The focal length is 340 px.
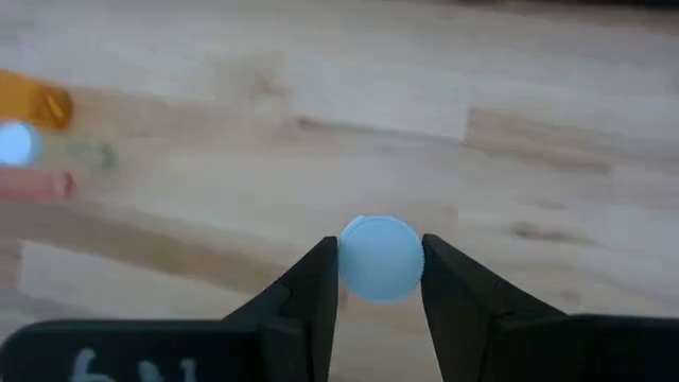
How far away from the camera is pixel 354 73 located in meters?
0.229

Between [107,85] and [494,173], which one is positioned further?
[107,85]

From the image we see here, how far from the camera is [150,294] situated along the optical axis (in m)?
0.259

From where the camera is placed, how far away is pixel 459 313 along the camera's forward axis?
2.90 inches

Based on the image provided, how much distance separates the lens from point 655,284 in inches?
7.89

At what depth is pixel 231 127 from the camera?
0.245m

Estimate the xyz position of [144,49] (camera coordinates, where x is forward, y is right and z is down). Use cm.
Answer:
(25.6, -14.9, -10.9)

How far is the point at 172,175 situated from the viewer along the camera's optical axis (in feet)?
0.833

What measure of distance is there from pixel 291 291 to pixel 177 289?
22.3cm

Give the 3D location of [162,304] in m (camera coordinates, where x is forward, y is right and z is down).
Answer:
(0.257, -0.135, 0.084)

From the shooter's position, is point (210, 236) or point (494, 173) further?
point (210, 236)

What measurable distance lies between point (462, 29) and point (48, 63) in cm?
31.7

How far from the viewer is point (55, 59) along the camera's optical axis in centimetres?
27.0

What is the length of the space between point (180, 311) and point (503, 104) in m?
0.267

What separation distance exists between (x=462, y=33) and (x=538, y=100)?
63mm

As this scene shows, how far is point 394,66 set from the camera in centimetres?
22.4

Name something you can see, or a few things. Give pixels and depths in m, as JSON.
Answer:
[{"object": "white cap", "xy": [380, 258], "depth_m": 0.098}]
